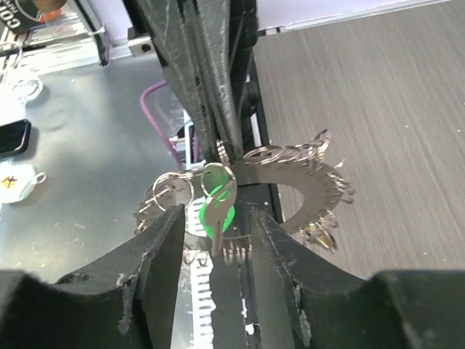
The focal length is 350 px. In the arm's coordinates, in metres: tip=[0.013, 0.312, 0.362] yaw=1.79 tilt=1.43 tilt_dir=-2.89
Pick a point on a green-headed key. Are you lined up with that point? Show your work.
Green-headed key: pixel (218, 203)
Spot straight below the gripper: (270, 329)
Error right in the image ≈ -0.003 m
Error up in the image ≈ 0.016 m
Image right, in the arm's axes = (cos(yaw), sin(yaw)) = (cos(1.79), sin(1.79)) = (-0.217, 0.976)
Image up, in the arm's axes = (-sin(yaw), cos(yaw)) = (-0.976, -0.217)
Move = error right × image right + error up × image up = -0.003 × (-0.217, 0.976) + 0.016 × (-0.976, -0.217) = (-0.015, -0.006) m
Goal = tip + move = (0.013, 0.312) + (-0.015, -0.006) = (-0.002, 0.306) m
Distance to move = √((-0.015)² + (-0.006)²) = 0.016 m
Lined up (within 0.02 m)? 0.016 < 0.02, so yes
